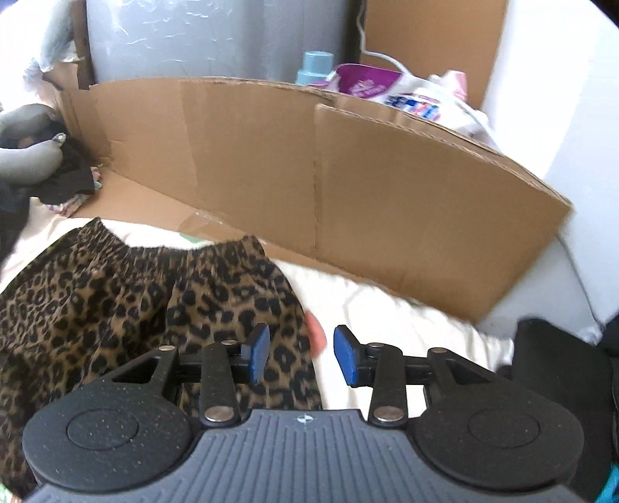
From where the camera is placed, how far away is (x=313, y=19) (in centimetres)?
34.7

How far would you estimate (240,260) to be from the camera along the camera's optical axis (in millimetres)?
312

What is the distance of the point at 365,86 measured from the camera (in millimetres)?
269

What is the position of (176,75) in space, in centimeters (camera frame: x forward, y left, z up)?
(33.0, 20.3, 28.1)

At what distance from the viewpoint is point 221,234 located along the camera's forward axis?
0.402 meters

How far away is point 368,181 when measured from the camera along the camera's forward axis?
0.265 m

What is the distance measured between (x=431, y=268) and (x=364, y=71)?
0.231 meters

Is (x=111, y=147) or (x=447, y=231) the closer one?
(x=447, y=231)

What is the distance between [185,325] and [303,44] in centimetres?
43.3

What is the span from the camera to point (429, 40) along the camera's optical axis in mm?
367

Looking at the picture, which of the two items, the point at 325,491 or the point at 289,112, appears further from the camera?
the point at 289,112

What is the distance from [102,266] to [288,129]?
269 mm

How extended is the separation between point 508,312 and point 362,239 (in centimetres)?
20.8

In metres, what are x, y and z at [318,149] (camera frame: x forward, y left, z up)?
(0.269, -0.008, 0.111)

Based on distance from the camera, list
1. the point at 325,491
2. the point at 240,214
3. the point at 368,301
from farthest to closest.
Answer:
1. the point at 240,214
2. the point at 368,301
3. the point at 325,491

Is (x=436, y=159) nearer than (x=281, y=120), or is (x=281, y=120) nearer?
(x=436, y=159)

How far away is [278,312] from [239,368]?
0.184m

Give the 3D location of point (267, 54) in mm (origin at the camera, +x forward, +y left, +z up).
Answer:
(322, 62, 290)

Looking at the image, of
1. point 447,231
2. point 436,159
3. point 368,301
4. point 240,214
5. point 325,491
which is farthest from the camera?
point 240,214

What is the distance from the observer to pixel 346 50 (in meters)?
0.476

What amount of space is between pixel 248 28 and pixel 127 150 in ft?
1.090

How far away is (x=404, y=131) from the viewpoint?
207 mm

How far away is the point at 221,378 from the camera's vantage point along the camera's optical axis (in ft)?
0.230
